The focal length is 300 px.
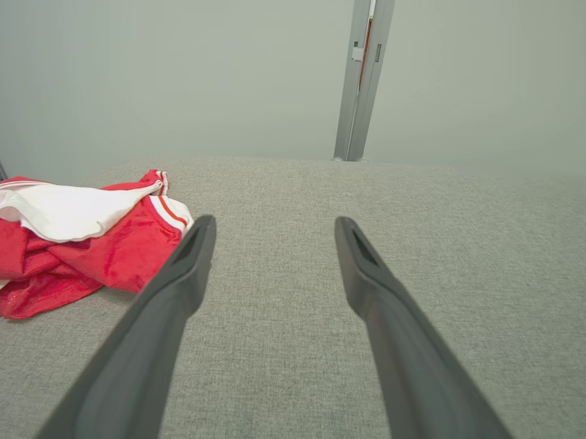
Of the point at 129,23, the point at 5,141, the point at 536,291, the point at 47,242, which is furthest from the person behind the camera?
the point at 5,141

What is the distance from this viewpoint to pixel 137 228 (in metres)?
0.235

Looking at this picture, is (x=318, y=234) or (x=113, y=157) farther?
(x=113, y=157)

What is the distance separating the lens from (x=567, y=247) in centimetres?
29.4

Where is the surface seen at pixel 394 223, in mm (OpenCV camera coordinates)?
(102, 4, 309)

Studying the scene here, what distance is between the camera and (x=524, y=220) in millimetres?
329

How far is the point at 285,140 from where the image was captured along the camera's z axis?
0.740m

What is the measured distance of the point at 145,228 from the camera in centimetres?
23.7

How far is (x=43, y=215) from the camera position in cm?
22.6

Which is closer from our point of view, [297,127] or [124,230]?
[124,230]

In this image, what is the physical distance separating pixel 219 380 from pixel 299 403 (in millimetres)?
49

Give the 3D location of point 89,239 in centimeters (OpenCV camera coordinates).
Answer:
(-16.1, 1.6, 22.1)

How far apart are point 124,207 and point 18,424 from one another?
0.501 feet

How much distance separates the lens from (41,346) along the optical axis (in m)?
0.182

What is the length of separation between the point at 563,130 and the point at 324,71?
577 mm

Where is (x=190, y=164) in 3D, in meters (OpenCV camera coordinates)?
(-0.150, -0.081, 0.420)

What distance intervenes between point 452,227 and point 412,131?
0.484 m

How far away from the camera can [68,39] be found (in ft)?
1.964

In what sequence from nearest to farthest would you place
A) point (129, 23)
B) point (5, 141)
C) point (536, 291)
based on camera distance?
1. point (536, 291)
2. point (129, 23)
3. point (5, 141)

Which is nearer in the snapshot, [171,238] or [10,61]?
[171,238]

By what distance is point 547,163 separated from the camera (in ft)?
2.501

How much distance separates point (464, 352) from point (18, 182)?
0.395 m

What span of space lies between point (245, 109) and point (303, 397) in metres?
0.648
